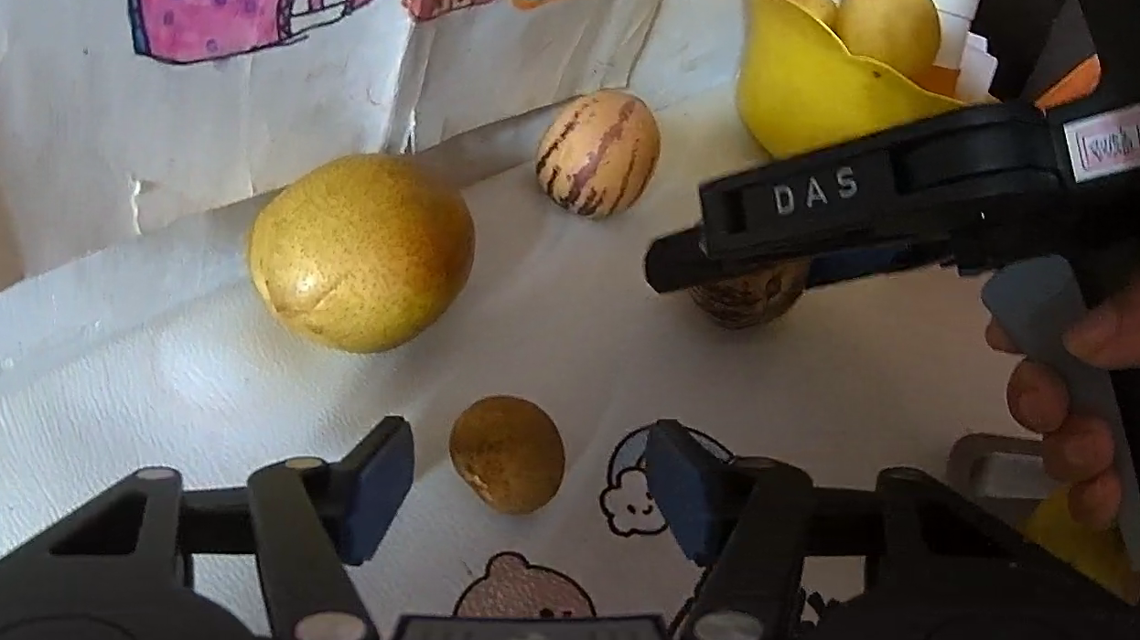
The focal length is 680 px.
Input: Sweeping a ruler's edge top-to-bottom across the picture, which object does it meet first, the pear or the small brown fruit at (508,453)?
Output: the pear
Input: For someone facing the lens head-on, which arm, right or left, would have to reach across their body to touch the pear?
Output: left
